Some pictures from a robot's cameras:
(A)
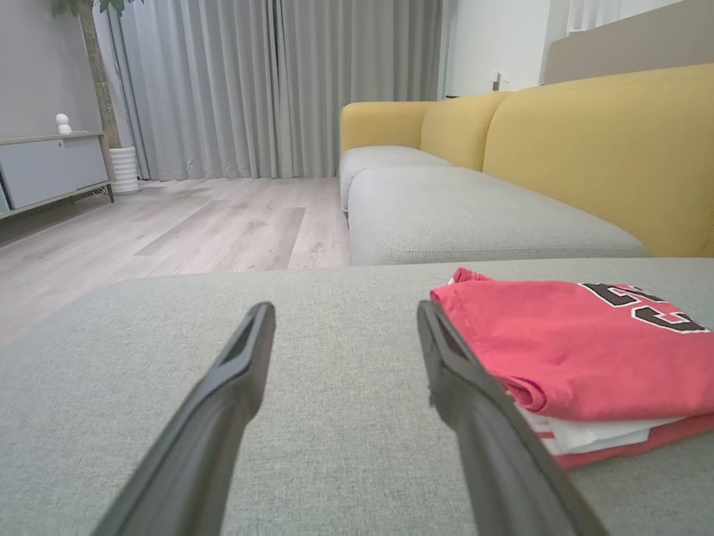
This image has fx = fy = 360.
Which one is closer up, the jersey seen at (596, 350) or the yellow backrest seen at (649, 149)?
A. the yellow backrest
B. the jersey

B

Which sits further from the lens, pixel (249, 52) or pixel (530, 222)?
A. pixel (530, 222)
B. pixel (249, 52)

B

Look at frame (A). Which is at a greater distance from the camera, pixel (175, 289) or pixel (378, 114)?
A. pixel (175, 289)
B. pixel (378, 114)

B

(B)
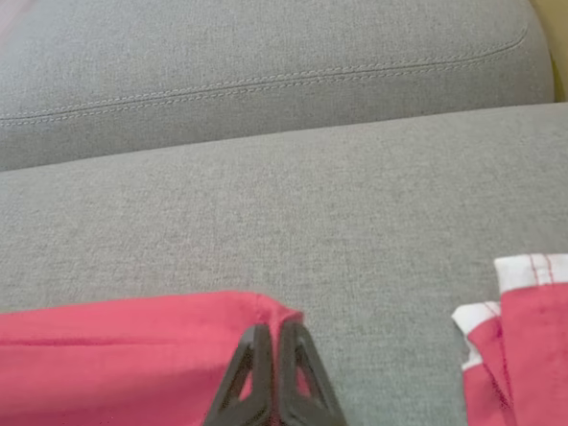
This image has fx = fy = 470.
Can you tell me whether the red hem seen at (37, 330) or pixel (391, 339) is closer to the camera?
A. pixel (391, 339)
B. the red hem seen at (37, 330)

B

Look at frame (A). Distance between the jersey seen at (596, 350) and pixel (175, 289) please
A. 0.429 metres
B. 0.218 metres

A

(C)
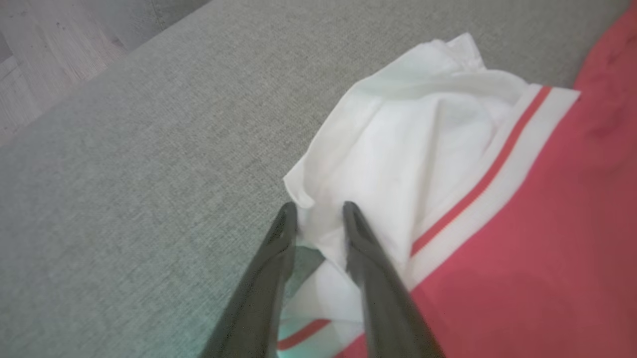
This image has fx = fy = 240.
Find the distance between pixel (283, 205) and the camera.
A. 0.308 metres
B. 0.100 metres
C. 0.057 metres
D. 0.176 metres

B

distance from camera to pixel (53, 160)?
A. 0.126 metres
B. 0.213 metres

A

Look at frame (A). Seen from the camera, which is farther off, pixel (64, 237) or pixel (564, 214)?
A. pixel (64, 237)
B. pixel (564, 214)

A

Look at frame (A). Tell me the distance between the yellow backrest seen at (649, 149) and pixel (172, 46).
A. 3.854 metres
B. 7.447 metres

A

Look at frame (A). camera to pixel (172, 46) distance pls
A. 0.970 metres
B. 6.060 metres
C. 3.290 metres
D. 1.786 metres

C

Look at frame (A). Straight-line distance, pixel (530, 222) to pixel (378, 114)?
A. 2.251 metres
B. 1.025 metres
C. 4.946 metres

A

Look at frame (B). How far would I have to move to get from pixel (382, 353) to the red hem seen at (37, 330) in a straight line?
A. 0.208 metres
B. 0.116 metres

B

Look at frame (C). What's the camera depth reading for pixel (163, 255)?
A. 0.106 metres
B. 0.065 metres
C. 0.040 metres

A

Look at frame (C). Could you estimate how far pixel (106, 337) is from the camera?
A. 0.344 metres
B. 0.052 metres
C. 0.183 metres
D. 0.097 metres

D

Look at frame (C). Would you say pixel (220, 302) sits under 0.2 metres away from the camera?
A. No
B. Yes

B

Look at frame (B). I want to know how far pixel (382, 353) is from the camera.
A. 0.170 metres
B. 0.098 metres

A

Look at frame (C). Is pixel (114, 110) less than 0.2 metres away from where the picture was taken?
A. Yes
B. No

A

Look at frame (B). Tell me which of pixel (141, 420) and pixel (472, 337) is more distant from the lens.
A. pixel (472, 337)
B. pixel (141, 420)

A

